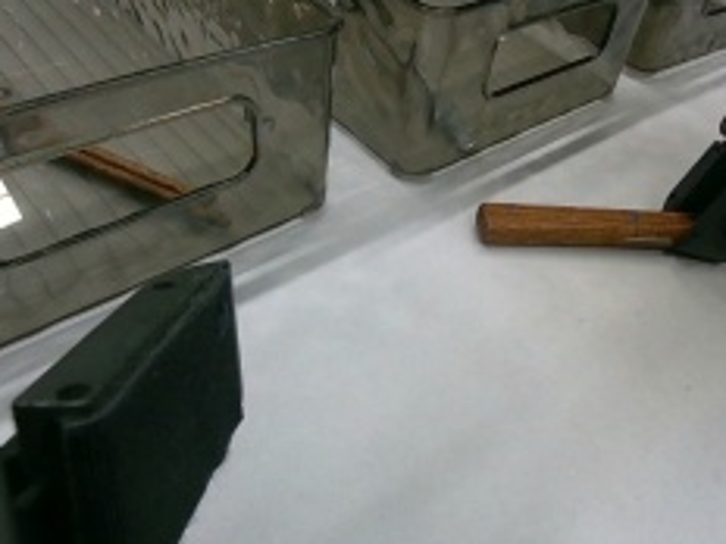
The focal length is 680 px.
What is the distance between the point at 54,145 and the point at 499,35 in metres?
0.159

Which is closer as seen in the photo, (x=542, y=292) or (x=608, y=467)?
(x=608, y=467)

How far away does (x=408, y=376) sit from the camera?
8.47 inches

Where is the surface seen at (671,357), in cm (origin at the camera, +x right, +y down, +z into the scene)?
(10.8, 3.0, 22.7)

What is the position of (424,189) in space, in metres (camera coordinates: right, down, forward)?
(0.026, -0.035, 0.281)

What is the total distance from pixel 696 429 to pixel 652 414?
1.5cm

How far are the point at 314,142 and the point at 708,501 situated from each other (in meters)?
0.170

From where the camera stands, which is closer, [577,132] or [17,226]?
[17,226]

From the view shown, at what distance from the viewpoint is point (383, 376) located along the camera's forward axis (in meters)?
0.215

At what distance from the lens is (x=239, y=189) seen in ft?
0.756

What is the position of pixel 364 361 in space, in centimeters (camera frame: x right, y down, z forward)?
(0.1, 2.8, 21.9)

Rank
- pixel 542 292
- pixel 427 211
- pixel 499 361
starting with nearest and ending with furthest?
pixel 499 361 → pixel 542 292 → pixel 427 211

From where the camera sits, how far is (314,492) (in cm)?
18.7

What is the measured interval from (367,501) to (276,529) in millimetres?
24

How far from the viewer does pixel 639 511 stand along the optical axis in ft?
0.615

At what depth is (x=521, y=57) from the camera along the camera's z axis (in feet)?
1.139

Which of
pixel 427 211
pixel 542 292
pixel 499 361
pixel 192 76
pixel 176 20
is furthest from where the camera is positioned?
pixel 176 20

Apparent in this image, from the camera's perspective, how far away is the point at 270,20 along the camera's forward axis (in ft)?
0.808

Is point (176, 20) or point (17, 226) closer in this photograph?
point (17, 226)

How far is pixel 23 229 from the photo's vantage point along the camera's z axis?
0.246m

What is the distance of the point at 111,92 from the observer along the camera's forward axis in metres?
0.179

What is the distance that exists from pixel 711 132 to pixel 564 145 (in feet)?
0.289
